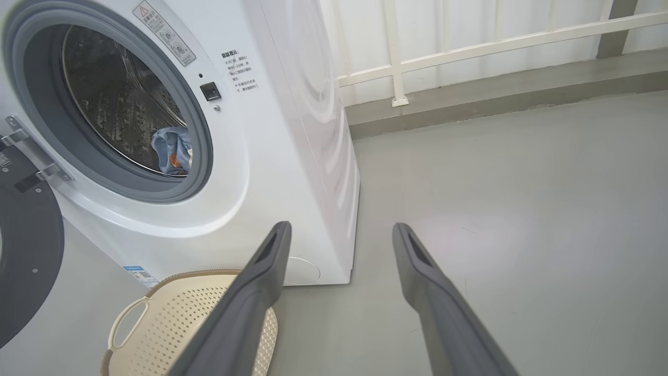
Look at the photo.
The white railing at (469,49) has a depth from the camera of 38 in.
The range from the camera to pixel (168,315) is 21 in.
The camera's distance to pixel (134,44) comes out to 12 in.
From the white railing at (469,49) to pixel (168,315) it is 50 in.
From where the picture was taken, pixel (433,177) is about 30 in away.
In this image, the depth of pixel (382,187) is roughly 31 in.
The nearer to the camera, of pixel (366,344) and pixel (368,95), is pixel (366,344).
